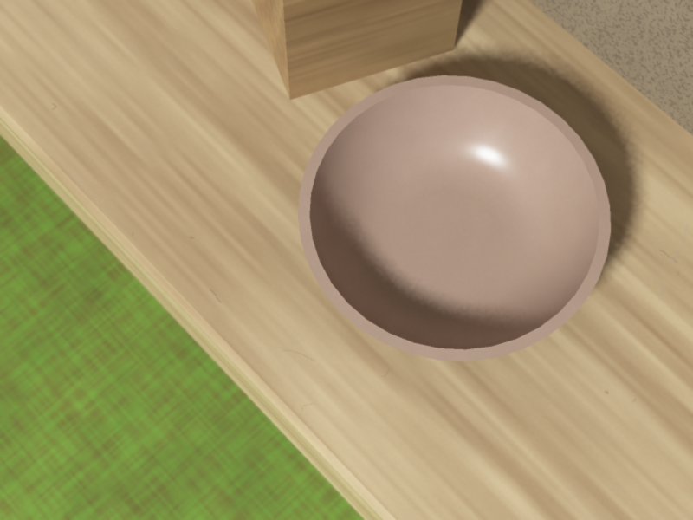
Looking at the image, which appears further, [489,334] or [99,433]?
[99,433]

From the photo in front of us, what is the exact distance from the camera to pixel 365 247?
0.320 meters

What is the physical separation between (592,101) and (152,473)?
2.272 feet

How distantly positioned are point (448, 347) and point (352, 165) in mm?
59

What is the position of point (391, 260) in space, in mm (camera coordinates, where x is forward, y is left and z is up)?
(319, -12, 0)

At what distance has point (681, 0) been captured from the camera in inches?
11.89

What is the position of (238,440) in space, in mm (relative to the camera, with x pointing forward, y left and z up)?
(969, 89, -149)

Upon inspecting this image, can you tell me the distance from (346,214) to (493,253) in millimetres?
42

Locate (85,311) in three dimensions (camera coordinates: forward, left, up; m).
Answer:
(1.010, 0.224, -0.044)

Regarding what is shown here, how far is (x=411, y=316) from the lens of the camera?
31.2 cm

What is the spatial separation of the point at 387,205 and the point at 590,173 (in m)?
0.056

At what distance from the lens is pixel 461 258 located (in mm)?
320

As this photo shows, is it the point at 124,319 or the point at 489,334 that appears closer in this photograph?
the point at 489,334

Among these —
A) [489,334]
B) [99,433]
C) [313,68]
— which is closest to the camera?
[489,334]

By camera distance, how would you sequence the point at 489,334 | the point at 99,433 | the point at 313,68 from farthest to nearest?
1. the point at 99,433
2. the point at 313,68
3. the point at 489,334

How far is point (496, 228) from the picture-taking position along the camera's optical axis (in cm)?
32.3

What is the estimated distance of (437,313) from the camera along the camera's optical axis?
0.313m

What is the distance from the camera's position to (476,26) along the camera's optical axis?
0.352 metres

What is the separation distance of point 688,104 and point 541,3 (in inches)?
2.15

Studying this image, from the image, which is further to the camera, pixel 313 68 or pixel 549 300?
pixel 313 68

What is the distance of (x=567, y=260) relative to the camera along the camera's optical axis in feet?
1.019

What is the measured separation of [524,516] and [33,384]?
2.474 ft

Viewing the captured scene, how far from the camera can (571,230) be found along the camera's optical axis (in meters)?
0.313
